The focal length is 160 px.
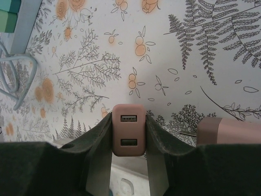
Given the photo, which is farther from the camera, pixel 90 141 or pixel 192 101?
pixel 192 101

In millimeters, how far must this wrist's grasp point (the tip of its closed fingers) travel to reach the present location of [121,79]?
53

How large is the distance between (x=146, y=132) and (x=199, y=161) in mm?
85

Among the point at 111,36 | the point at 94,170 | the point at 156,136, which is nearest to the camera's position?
the point at 94,170

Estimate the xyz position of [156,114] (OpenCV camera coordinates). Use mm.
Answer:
(25, 17, 162)

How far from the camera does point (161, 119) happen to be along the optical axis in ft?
0.523

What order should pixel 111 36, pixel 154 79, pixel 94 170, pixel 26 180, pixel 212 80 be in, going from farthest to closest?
pixel 111 36 > pixel 154 79 > pixel 212 80 > pixel 94 170 > pixel 26 180

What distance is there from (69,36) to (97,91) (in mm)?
96

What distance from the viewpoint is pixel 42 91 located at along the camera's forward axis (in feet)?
1.018

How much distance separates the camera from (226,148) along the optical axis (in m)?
0.034

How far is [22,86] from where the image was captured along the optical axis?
1.214 feet

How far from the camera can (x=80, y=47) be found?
0.221 metres

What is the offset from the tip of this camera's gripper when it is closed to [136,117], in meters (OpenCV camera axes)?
(0.006, -0.004, -0.027)

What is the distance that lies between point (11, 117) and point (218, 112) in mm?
528

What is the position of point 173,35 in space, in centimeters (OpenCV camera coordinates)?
(3.7, -5.4, 14.0)

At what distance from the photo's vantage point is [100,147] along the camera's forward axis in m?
0.080

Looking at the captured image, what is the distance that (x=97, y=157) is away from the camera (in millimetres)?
74

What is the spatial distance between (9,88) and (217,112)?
1.582 ft

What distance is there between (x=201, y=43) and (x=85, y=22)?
0.150m

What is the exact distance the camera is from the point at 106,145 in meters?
0.100

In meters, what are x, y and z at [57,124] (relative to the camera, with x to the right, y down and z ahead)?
(-0.135, 0.050, 0.292)

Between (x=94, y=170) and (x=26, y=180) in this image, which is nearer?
(x=26, y=180)

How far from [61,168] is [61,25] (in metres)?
0.252

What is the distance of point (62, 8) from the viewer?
0.765ft

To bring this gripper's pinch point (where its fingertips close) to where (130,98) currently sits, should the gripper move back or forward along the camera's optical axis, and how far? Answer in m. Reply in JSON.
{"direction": "forward", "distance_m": 0.030}

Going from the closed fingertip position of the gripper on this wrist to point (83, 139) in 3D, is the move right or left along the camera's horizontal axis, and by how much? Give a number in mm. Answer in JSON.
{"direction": "left", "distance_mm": 24}

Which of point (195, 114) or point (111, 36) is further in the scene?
point (111, 36)
